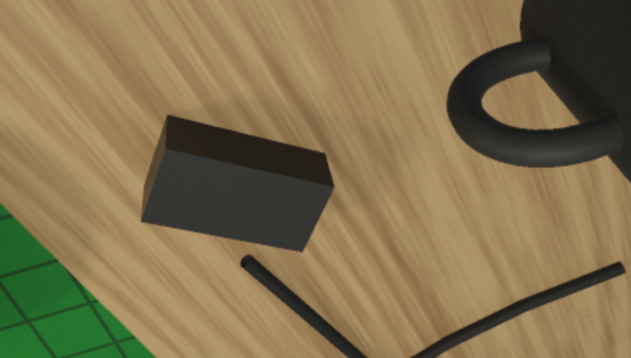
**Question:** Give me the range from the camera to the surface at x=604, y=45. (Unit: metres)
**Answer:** I'd say 0.178 metres.

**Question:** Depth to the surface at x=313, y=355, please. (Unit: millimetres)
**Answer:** 308 millimetres from the camera.

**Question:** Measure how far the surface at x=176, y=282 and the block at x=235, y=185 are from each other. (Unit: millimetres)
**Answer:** They're about 66 millimetres apart.

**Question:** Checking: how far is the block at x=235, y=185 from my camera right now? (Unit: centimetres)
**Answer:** The depth is 22.3 centimetres.

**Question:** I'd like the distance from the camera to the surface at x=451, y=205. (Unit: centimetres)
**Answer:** Roughly 26.8 centimetres.

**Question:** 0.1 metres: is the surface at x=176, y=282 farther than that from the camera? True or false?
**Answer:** true

